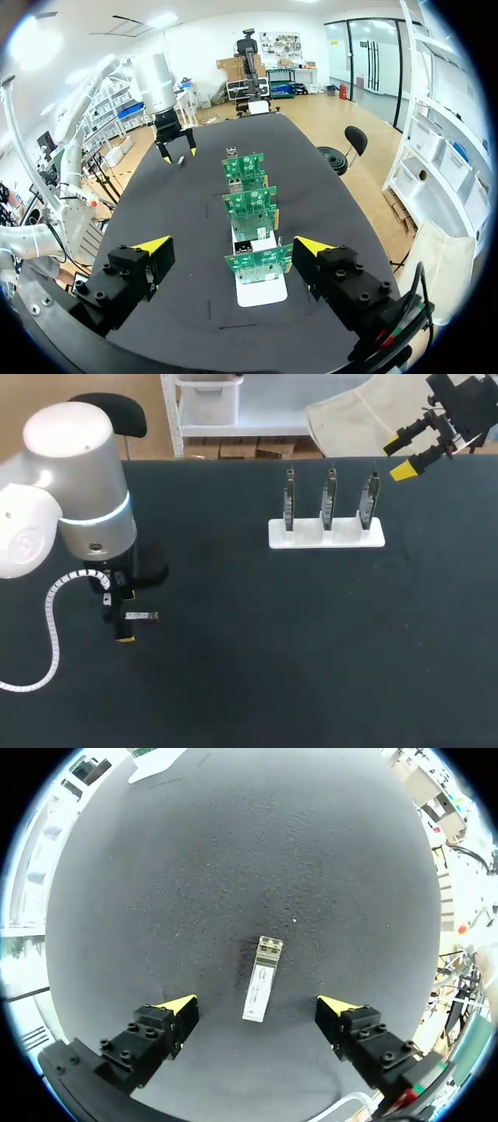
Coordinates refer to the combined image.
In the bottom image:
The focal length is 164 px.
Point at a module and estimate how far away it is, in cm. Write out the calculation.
Position in the image: (262, 979)
Opposite edges: (250, 976), (272, 982)
Size in the image = √((272 − 250)² + (982 − 976)²) = 23 px
Real size ≈ 1.3 cm
Depth = focal length × real size ÷ size in the image = 164 × 1.3 ÷ 23 = 9.3 cm
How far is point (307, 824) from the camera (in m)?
0.101
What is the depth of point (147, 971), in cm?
10.3
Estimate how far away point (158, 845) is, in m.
0.102
